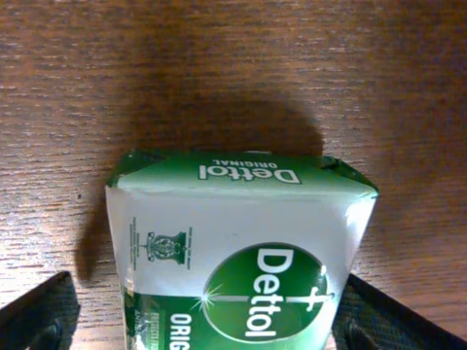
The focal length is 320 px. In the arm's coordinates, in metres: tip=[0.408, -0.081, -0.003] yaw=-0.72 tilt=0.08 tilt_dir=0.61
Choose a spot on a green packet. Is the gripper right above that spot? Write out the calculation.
Green packet: pixel (237, 224)
Spot straight below the gripper: (202, 273)
Error right in the image ≈ 0.007 m
Error up in the image ≈ 0.035 m
Image right, in the arm's axes = (cos(yaw), sin(yaw)) = (cos(-0.72), sin(-0.72)) = (0.752, -0.659)
Image up, in the arm's axes = (-sin(yaw), cos(yaw)) = (0.659, 0.752)
Move = error right * image right + error up * image up = 0.007 * (0.752, -0.659) + 0.035 * (0.659, 0.752) = (0.028, 0.022) m
Goal = tip + move = (0.408, -0.081) + (0.028, 0.022) = (0.436, -0.059) m
Distance to move = sqrt(0.028^2 + 0.022^2) = 0.036 m
Lined up (within 0.02 m)? 0.036 >= 0.02, so no
